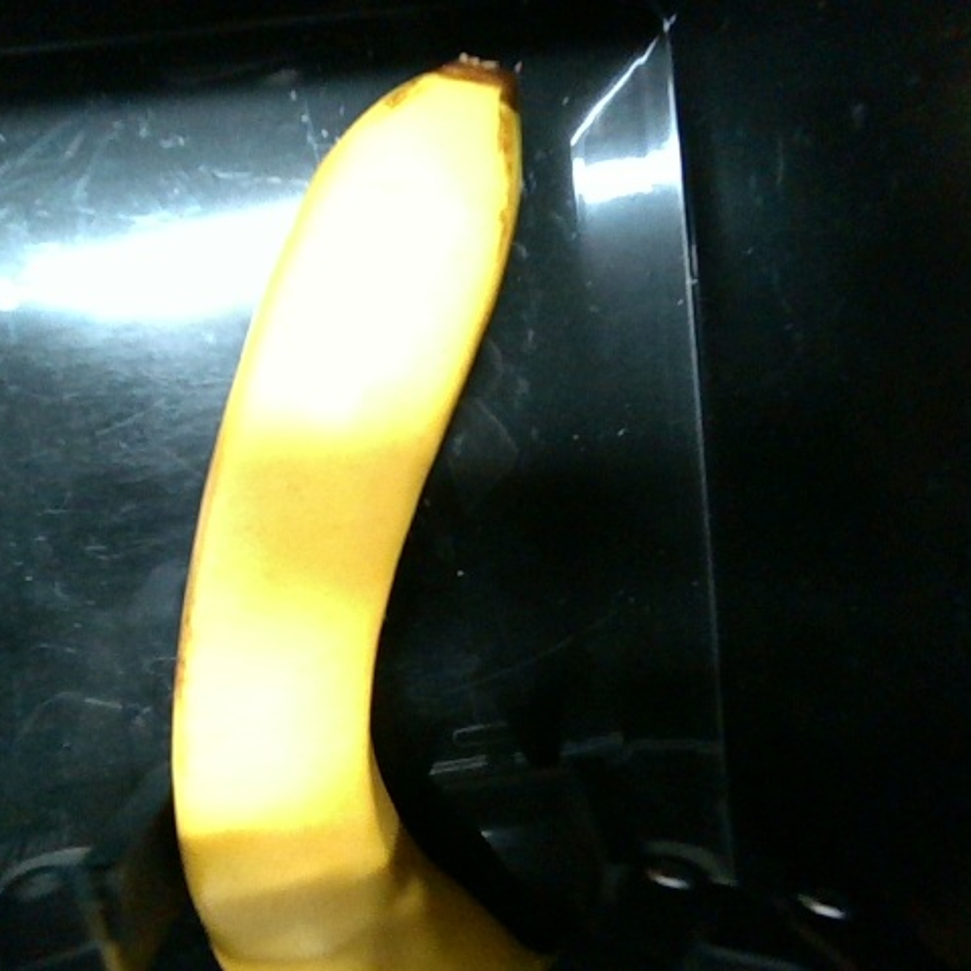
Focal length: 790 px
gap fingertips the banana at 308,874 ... 4 cm
